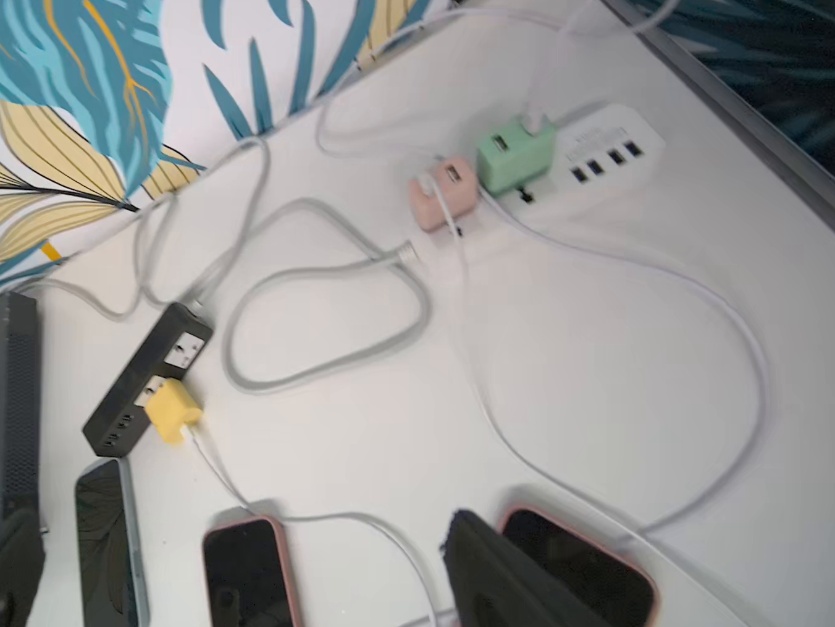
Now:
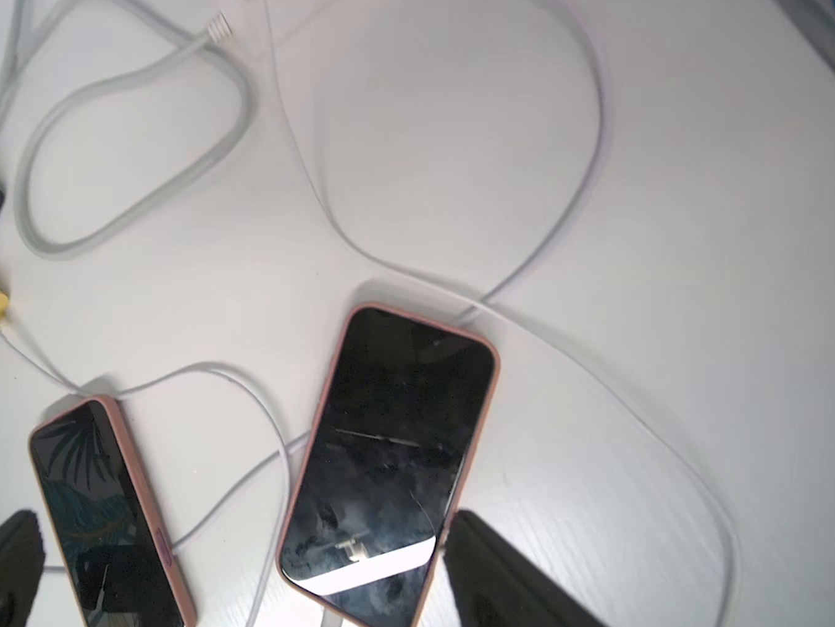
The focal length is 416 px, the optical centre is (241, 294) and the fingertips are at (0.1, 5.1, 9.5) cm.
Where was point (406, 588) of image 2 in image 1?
out of view
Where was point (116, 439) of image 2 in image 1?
[279, 559]
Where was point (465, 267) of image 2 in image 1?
[623, 497]
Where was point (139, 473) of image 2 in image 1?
[293, 597]
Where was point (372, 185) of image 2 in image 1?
[533, 404]
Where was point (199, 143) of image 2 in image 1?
[379, 333]
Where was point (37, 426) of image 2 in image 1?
[211, 528]
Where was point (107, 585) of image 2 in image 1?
out of view
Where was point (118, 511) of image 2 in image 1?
out of view
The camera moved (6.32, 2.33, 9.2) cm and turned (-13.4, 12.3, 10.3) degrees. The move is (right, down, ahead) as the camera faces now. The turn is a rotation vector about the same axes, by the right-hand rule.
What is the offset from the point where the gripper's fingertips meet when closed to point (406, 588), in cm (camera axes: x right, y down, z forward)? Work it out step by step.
In image 1: out of view, so can't triangulate
Depth ≈ 20.8 cm
Right of the camera ≈ 8.3 cm
Down from the camera ≈ 13.7 cm
Offset = (right, down, depth) − fingertips = (8.3, 13.7, 20.8) − (0.1, 5.1, 9.5) = (8.2, 8.6, 11.3) cm
Between the fingers? no
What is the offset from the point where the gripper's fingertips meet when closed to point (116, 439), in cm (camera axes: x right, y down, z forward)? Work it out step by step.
In image 1: (279, 559)
Lens distortion: small
Corrected for the turn = (279, 559) rotated by (13.4, -12.3, -10.3) degrees = (224, 435)
Disparity in x = 224 − 116 = 108 px
Pixels from centre = 224 − 241 = -17 px
Depth = (focal length × move right − pixels from centre × move ahead) ÷ disparity = (416 × 6.32 − (-17) × 9.2) ÷ 108 = (2629.12 − (-156.4)) ÷ 108 = 2785.52 ÷ 108 = 25.8 cm
Right of the camera ≈ -7.7 cm
Down from the camera ≈ 8.4 cm
Offset = (right, down, depth) − fingertips = (-7.7, 8.4, 25.8) − (0.1, 5.1, 9.5) = (-7.8, 3.3, 16.3) cm
Between the fingers? no
